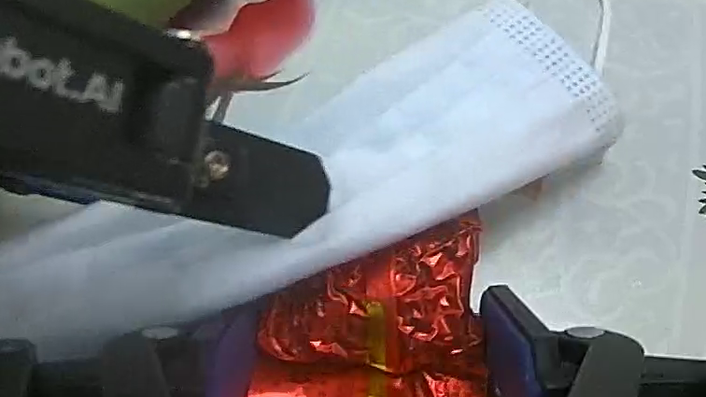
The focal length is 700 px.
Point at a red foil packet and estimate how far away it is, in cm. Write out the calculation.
Pixel: (393, 309)
Endpoints: (359, 259), (405, 373)
Apparent size = √((405 − 359)² + (373 − 259)²) = 123 px
Actual size ≈ 2.5 cm
Depth = focal length × actual size ÷ apparent size = 700 × 2.5 ÷ 123 = 14.2 cm
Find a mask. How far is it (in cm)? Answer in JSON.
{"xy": [492, 103], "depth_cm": 15.0}
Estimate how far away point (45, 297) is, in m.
0.135
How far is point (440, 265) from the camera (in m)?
0.144
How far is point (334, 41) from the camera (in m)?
0.220
